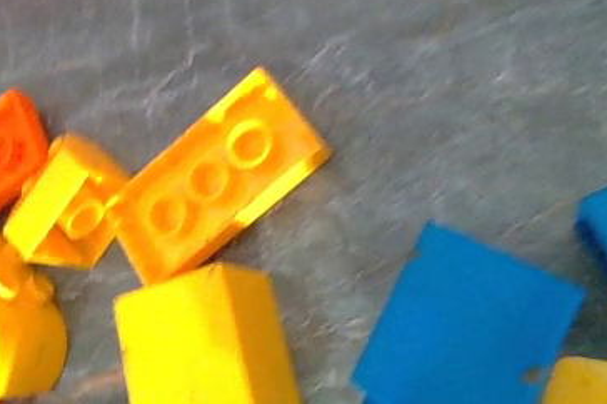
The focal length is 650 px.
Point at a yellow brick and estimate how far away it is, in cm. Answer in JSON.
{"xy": [202, 343], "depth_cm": 15.3}
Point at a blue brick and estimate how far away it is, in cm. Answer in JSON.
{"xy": [459, 358], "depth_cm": 12.7}
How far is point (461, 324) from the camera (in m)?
0.129
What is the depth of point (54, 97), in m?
0.237
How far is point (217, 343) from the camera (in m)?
0.152
